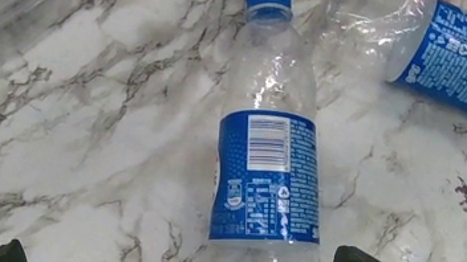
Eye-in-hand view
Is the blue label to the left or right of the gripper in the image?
Right
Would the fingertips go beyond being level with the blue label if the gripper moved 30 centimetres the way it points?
Yes
